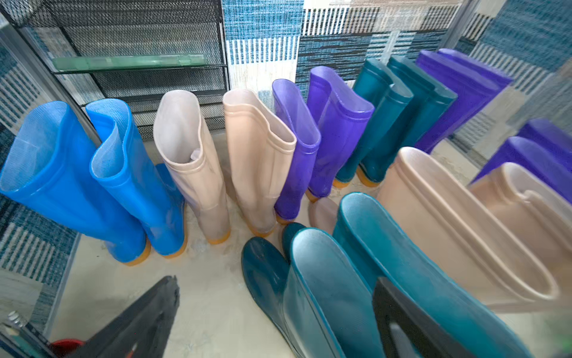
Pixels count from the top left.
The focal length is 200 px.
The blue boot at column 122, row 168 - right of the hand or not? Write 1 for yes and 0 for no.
0
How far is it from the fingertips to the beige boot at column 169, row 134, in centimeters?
24.2 cm
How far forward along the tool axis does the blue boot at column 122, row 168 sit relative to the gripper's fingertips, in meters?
0.136 m
